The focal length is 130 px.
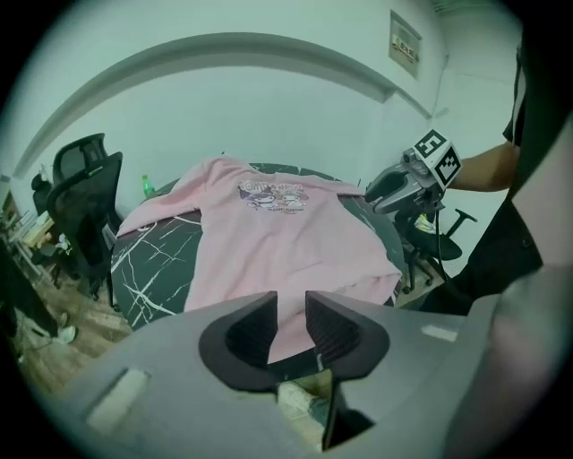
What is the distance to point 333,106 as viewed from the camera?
30.70 inches

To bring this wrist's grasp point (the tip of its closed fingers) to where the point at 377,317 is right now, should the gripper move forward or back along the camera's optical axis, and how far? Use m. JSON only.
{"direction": "back", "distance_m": 0.055}

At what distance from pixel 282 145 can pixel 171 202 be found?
2.733 feet

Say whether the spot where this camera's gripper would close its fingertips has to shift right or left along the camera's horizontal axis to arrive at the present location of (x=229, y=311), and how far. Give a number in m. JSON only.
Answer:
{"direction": "left", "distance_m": 0.045}

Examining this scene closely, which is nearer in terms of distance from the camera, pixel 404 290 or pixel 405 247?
pixel 404 290

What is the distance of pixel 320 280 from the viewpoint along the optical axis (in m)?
0.167

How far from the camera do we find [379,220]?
345mm

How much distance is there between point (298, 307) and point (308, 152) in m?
1.071

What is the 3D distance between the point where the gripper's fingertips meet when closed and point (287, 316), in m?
0.050

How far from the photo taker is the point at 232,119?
0.694 metres

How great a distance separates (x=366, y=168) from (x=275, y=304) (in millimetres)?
1481

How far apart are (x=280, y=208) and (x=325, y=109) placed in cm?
96.8

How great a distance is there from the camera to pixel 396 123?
859 mm

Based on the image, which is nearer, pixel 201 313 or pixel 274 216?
pixel 201 313

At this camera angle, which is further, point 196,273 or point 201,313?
point 196,273

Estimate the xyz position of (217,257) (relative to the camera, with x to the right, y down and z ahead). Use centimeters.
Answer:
(-10.6, 4.8, 18.3)

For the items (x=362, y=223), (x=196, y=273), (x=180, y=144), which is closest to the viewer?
(x=196, y=273)

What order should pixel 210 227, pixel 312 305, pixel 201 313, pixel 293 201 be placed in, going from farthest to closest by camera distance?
1. pixel 293 201
2. pixel 210 227
3. pixel 312 305
4. pixel 201 313

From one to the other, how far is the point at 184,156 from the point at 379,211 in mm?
1103

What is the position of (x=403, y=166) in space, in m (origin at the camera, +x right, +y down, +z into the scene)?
(0.239, -0.124, 0.220)

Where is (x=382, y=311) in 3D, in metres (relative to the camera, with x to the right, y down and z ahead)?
(0.052, 0.048, 0.059)

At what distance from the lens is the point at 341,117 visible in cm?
84.7

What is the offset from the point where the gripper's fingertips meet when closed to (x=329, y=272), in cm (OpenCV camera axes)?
(4.8, 1.3, 7.1)

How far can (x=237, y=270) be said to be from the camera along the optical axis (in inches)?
6.63

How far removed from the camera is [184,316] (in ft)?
0.193

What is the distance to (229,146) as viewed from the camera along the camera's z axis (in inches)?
31.16

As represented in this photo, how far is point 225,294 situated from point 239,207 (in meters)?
0.203
